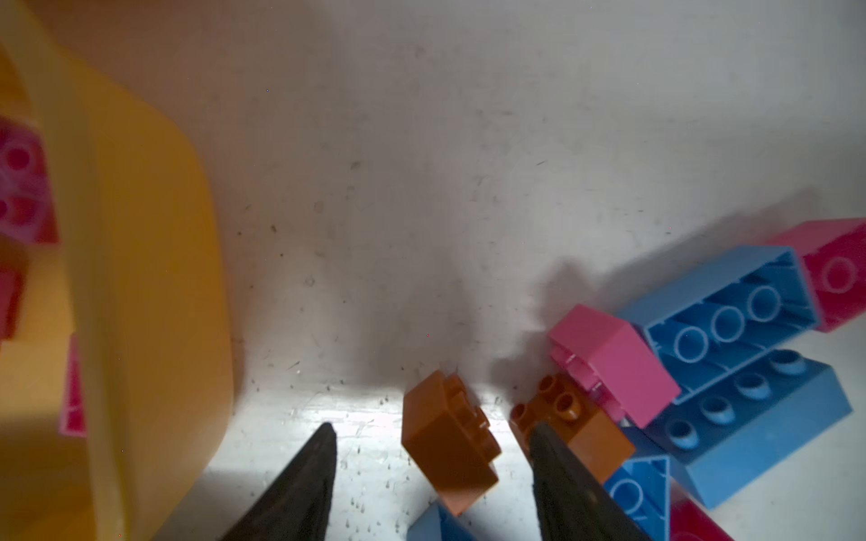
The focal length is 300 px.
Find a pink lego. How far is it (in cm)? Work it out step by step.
Location: (600, 350)
Opposite edges: (586, 390), (640, 337)
Size in the image = sqrt((640 - 586)^2 + (390 - 337)^2) = 76 px
Physical size ≈ 2.5 cm
Depth = focal length * physical size / size in the image = 300 * 2.5 / 76 = 9.9 cm
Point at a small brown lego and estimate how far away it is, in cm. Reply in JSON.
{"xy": [449, 442], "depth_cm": 10.4}
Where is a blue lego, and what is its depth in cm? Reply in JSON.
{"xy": [720, 316], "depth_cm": 11.9}
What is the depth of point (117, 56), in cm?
11.6
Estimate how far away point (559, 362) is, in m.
0.123
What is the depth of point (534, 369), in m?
0.134
